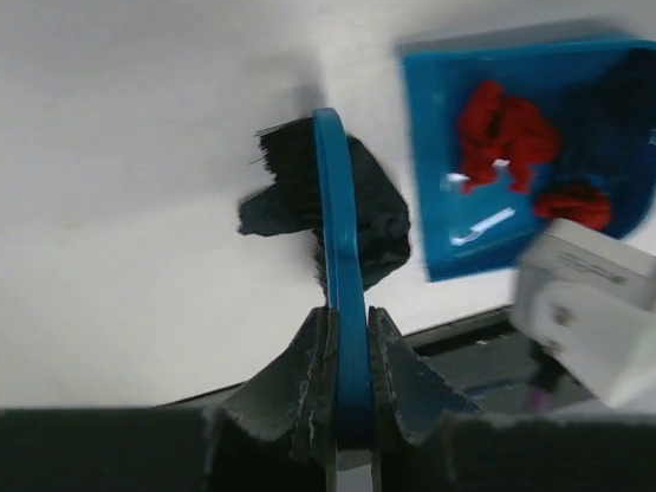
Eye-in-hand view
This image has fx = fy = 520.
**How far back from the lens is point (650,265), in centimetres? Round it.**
15 cm.

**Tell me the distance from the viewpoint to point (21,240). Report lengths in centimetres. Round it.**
23 cm.

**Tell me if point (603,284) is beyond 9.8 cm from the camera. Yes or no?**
Yes.

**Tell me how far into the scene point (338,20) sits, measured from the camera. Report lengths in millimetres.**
186 mm.

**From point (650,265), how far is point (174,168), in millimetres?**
180 mm.

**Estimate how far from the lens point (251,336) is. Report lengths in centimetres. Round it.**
30 cm.

